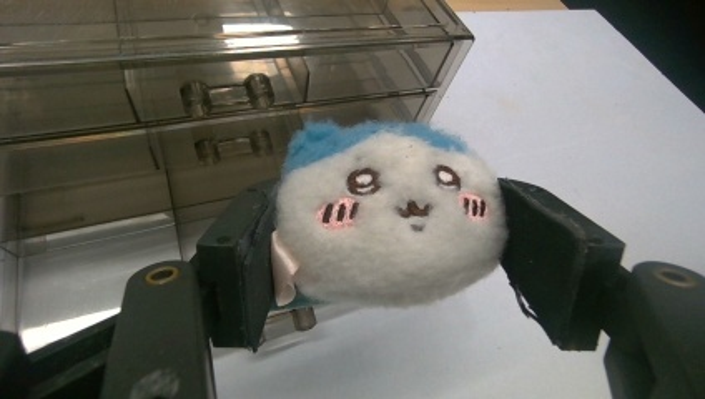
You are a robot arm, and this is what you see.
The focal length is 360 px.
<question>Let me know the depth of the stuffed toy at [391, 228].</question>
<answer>The depth is 72mm.</answer>
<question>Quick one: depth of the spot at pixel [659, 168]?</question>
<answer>It's 326mm away.</answer>
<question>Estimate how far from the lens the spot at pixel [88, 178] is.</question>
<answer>Looks like 161mm.</answer>
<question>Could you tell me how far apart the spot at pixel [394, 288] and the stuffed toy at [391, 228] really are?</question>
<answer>It comes to 12mm.</answer>
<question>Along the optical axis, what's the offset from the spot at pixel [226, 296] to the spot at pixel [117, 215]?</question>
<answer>It's 128mm farther away.</answer>
